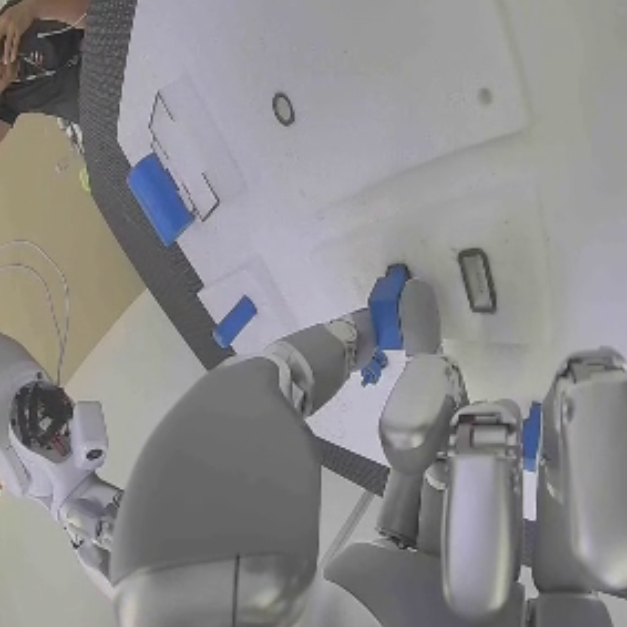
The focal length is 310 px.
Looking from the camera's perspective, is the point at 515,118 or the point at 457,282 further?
the point at 457,282

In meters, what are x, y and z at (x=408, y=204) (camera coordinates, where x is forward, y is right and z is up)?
(0.113, 0.036, 0.035)

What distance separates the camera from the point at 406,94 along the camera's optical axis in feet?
0.28

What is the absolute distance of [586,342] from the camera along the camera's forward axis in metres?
0.08

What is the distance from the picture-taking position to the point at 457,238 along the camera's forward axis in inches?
4.03

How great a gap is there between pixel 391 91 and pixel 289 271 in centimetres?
12.8

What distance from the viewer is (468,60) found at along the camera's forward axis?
6.8cm

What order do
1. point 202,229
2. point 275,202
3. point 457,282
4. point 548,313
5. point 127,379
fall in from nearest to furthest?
point 548,313, point 457,282, point 275,202, point 202,229, point 127,379

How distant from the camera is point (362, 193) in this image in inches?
5.01

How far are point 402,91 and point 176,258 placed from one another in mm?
347

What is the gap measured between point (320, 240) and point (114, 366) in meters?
1.44

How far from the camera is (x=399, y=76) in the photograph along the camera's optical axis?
85 mm

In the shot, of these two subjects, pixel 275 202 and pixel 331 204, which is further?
pixel 275 202

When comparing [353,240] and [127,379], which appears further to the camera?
[127,379]

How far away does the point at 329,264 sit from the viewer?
168mm

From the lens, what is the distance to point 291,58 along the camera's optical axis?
108 millimetres

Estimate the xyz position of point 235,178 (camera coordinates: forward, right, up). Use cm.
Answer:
(18.0, -4.9, 6.7)

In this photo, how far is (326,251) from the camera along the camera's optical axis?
0.535 feet

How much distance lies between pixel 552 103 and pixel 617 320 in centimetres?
6.6

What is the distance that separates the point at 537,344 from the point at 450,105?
0.08 meters

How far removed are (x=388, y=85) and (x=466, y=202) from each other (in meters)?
0.04

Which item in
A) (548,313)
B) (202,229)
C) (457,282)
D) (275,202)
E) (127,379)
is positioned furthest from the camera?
(127,379)

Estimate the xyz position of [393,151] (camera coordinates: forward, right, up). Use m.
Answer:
(0.102, 0.027, 0.048)
